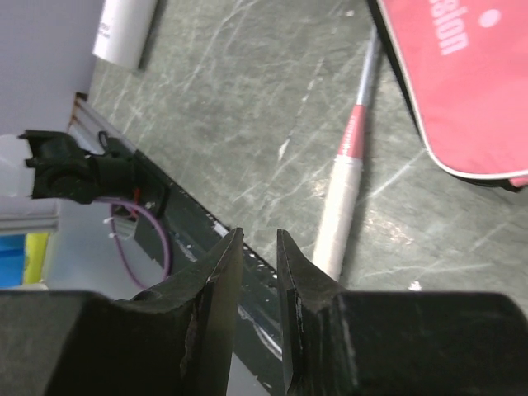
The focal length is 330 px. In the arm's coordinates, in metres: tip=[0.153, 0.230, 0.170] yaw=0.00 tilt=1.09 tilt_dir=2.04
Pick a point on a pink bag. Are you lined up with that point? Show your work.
Pink bag: pixel (457, 53)
Where the gripper would land, going straight down: (390, 223)
Offset right in the picture: about 0.059 m
Offset up in the picture: about 0.113 m
Picture right, in the arm's axes = (cos(yaw), sin(yaw)) = (cos(0.00), sin(0.00)) = (1.000, 0.000)
Picture up, in the arm's axes = (-sin(yaw), cos(yaw)) = (0.000, 1.000)
Move = offset right * picture right + offset up * picture up = 0.059 * (1.000, 0.000) + 0.113 * (0.000, 1.000) = (0.059, 0.113) m
New position = tip + move = (0.153, 0.230) + (0.059, 0.113) = (0.212, 0.343) m
Distance to move = sqrt(0.059^2 + 0.113^2) = 0.127 m
Lined up (within 0.02 m)? 0.127 >= 0.02, so no
